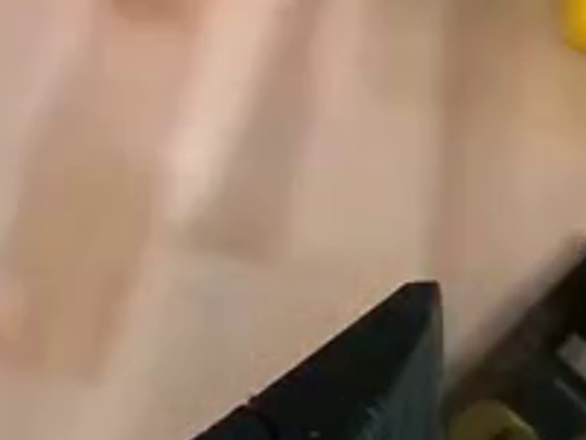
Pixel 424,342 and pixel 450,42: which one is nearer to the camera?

pixel 424,342

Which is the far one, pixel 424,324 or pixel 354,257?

pixel 354,257

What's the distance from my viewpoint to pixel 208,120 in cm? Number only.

35.7

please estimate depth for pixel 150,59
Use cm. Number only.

36.9

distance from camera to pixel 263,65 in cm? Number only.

37.4

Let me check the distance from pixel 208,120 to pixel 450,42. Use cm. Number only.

10.7

